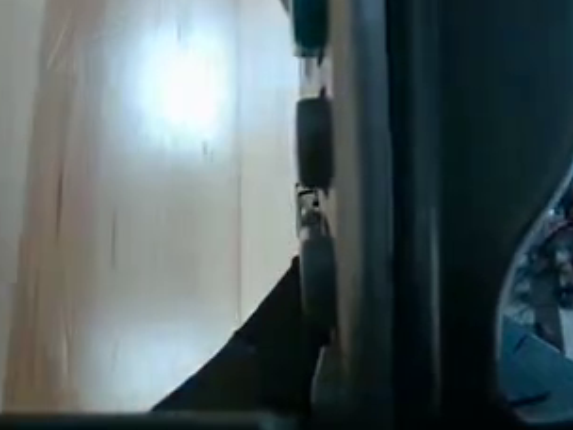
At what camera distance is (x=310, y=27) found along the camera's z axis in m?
0.068

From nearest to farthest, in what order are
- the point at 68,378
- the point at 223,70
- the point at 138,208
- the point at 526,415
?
the point at 526,415 → the point at 68,378 → the point at 138,208 → the point at 223,70

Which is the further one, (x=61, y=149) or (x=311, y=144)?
(x=61, y=149)

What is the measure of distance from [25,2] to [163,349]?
106mm

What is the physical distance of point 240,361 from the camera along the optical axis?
6.9 cm

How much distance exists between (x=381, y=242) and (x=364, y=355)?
0.037 feet

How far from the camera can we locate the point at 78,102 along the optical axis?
0.578ft

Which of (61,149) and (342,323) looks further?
(61,149)

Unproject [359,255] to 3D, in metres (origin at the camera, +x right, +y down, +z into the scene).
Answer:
(0.007, 0.004, 0.060)

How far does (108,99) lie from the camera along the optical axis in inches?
7.35

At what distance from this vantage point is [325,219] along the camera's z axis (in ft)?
0.230

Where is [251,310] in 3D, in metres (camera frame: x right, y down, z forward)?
(-0.013, 0.036, 0.234)

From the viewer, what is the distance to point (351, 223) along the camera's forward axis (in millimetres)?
60

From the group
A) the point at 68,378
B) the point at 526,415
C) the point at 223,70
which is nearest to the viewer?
the point at 526,415

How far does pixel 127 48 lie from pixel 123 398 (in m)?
0.107

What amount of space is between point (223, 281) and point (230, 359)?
15.3 cm

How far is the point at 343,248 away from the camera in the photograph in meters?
0.061

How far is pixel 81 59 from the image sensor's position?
7.06 inches

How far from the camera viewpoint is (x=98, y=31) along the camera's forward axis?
0.187 m

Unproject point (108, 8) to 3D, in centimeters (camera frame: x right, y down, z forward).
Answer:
(-5.6, -6.5, 19.2)

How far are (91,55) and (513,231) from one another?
0.157 meters

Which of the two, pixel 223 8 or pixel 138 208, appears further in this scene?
pixel 223 8

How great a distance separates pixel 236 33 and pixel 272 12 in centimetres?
4.1
